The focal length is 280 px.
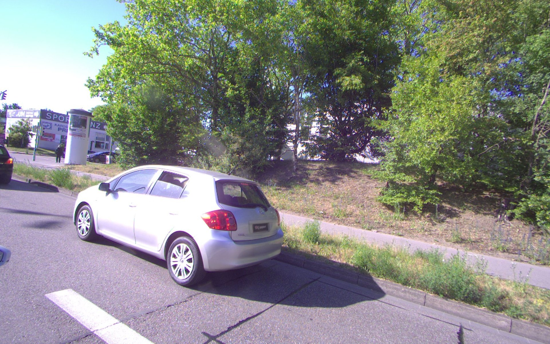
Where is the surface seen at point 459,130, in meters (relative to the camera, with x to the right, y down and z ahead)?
(5.50, -1.41, 8.50)

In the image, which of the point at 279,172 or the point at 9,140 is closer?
the point at 279,172

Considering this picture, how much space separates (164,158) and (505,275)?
18.5 m

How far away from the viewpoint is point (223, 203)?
373cm

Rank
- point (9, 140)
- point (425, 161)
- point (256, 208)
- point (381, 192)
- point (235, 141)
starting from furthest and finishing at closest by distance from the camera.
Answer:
point (9, 140), point (235, 141), point (381, 192), point (425, 161), point (256, 208)

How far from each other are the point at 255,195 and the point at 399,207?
685cm

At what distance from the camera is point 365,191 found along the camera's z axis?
11.7 meters

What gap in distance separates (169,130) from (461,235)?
1476 cm

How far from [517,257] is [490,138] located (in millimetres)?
3786

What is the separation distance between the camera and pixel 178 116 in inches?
670

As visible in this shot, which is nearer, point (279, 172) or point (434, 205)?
point (434, 205)

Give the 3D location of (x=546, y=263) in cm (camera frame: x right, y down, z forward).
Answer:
(639, 191, 668)

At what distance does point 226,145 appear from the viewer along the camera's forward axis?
1403 cm

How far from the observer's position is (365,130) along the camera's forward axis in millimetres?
13660

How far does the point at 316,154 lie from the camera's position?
16960 millimetres

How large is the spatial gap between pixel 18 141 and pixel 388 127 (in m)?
53.5

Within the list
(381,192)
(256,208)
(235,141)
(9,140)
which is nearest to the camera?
(256,208)

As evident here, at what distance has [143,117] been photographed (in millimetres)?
15851

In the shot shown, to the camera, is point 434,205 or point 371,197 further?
point 371,197

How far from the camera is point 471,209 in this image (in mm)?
9383

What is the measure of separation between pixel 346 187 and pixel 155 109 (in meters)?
11.9

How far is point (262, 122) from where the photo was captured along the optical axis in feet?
54.4

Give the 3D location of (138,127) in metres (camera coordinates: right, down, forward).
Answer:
(-8.56, -3.12, 17.62)
